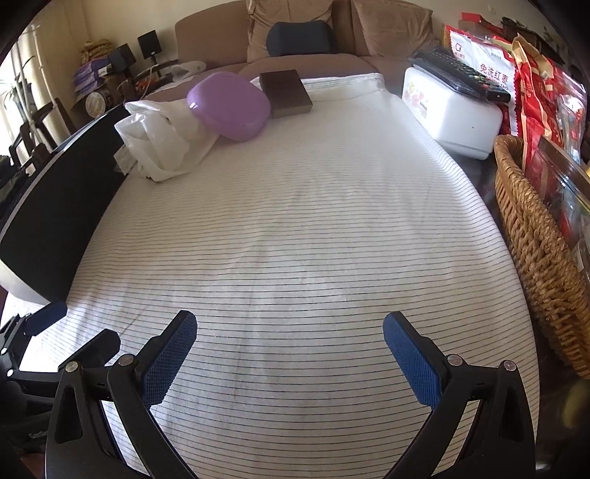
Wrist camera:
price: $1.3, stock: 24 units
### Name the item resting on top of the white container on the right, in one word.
Remote

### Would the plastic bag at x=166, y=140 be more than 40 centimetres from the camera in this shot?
No.

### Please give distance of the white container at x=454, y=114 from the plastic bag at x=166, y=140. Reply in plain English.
Around 35.7 centimetres.

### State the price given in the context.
$1.3

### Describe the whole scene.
A table covered with a white cloth with thin dark stripes fills most of the view, with gripper fingers with blue pads in the foreground. A purple rounded object, a crumpled white bag and a dark brown block sit at the far end, while a basket and a white container are on the right. A brown sofa with cushions is in the background.

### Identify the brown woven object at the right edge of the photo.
It is a wicker basket.

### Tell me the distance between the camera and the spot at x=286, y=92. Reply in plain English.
About 32.5 centimetres from the camera.

